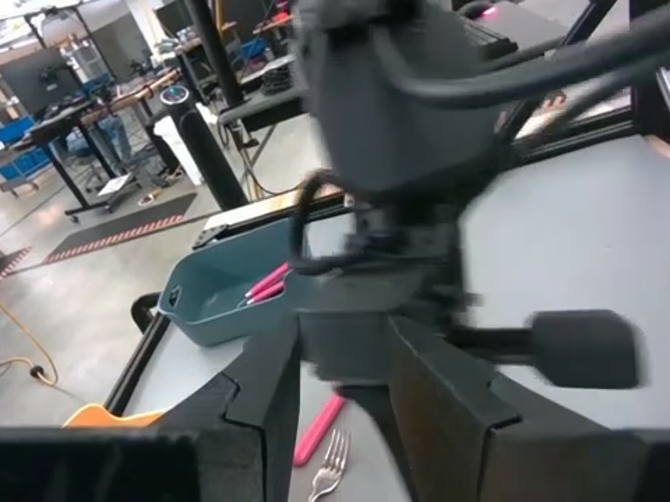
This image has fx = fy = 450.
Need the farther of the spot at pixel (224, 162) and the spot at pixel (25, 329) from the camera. The spot at pixel (25, 329)
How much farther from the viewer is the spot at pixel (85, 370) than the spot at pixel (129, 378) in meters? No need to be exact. ~1.59 metres
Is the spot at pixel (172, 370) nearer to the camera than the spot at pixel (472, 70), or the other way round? The spot at pixel (472, 70)
